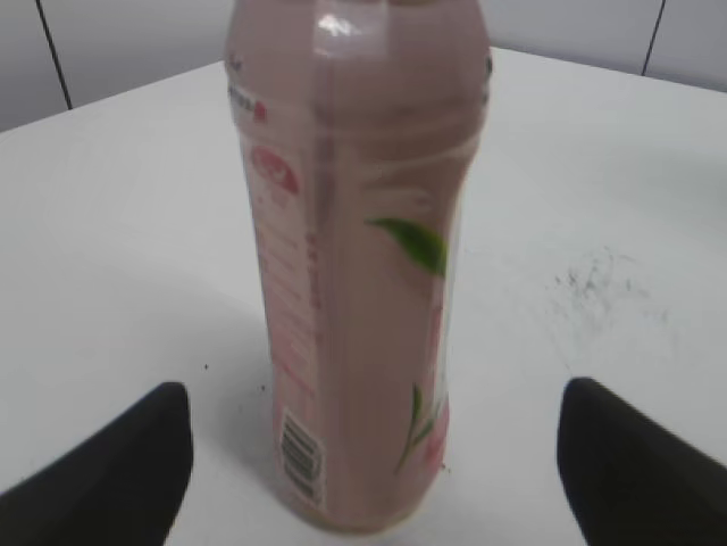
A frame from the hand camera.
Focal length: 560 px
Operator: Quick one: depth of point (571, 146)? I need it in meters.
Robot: 0.396 m.
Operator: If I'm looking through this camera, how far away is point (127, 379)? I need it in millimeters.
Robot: 219 mm.
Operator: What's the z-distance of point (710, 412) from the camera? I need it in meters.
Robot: 0.212 m.
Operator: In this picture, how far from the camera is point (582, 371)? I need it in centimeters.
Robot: 22.0 cm.
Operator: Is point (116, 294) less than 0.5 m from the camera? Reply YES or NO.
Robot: YES.
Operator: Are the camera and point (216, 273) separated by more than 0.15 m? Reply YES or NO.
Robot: YES.
